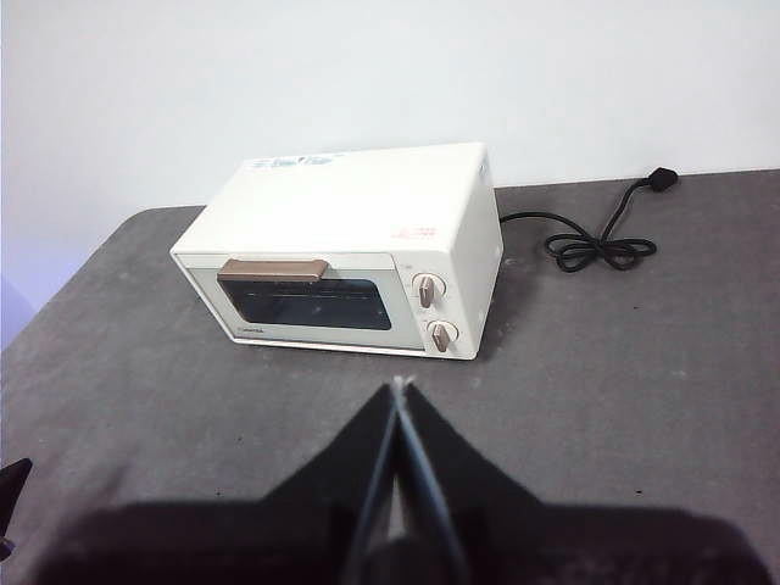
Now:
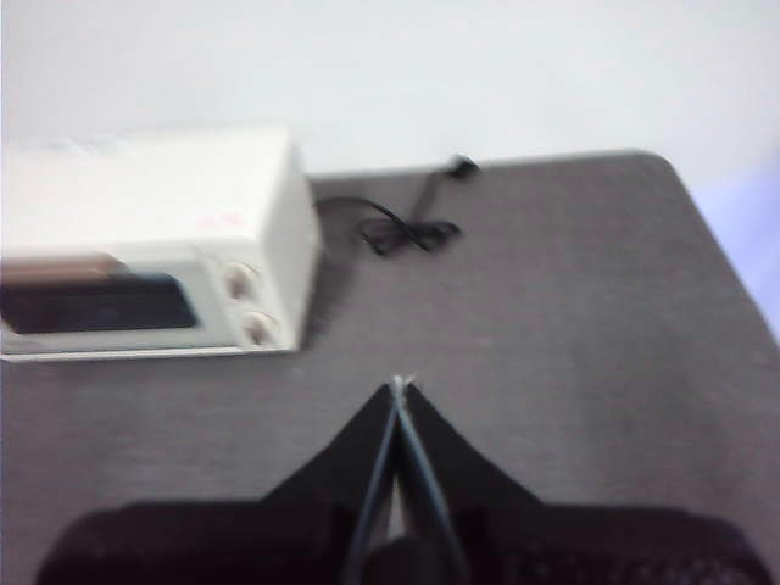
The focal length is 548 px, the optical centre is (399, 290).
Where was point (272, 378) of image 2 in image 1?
[452, 383]
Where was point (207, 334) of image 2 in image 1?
[398, 337]
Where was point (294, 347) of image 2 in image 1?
[475, 358]
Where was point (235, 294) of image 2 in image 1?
[425, 303]
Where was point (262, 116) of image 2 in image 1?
[458, 133]
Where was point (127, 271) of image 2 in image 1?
[336, 275]
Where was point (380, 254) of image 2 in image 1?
[567, 270]
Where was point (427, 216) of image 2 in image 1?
[620, 232]
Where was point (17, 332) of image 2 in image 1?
[246, 320]
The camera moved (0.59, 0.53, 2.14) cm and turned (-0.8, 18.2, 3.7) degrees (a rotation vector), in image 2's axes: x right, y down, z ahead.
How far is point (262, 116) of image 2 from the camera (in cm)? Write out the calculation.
Match in image 1: (458, 133)
Lens distortion: small
Corrected for the turn = (458, 133) rotated by (0.8, -18.2, -3.7) degrees = (271, 124)
Shift in x = 271 - 262 = 9 px, too small to triangulate
Estimated depth: about 85.0 cm
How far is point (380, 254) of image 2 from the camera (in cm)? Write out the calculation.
Match in image 1: (567, 270)
Lens distortion: small
Corrected for the turn = (567, 270) rotated by (0.8, -18.2, -3.7) degrees = (386, 258)
Shift in x = 386 - 380 = 6 px, too small to triangulate
Estimated depth: about 78.1 cm
